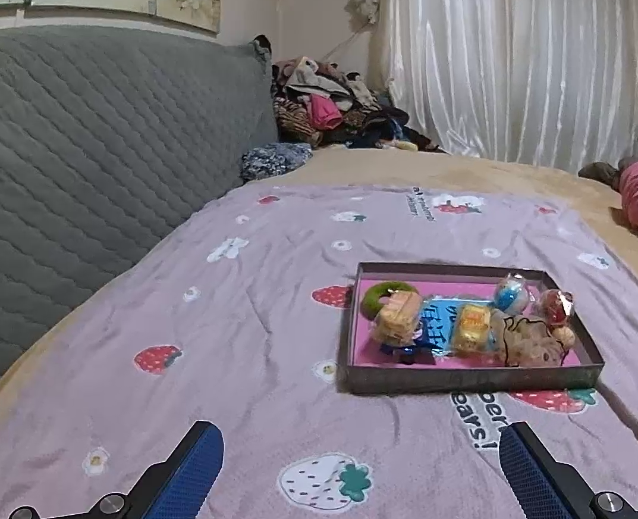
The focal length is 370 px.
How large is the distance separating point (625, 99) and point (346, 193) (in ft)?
9.661

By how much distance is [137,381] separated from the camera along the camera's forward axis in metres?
0.374

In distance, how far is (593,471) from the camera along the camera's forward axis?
0.218 meters

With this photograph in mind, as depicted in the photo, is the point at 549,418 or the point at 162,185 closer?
the point at 549,418

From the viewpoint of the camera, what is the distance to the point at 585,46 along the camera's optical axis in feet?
6.456

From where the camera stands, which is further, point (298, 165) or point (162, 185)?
point (298, 165)

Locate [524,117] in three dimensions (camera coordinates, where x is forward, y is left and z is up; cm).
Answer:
(231.9, -147.7, 114.1)

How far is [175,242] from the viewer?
0.715 meters

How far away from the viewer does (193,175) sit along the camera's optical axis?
1018 mm

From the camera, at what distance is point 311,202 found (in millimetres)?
890

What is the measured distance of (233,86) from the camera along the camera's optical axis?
1.320 m

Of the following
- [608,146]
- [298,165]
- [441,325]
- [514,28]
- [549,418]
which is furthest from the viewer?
[608,146]

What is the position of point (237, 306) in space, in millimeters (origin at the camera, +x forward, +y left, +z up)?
(516, 117, -65)

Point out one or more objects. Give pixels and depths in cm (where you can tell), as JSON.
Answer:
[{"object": "green ring", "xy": [385, 296]}, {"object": "pink strawberry-print blanket", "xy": [228, 367], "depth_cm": 39.9}]

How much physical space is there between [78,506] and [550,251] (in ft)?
2.692

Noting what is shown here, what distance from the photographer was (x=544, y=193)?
41.87 inches

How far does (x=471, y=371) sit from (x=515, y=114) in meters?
2.660

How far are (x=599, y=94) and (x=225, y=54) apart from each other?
2.759m
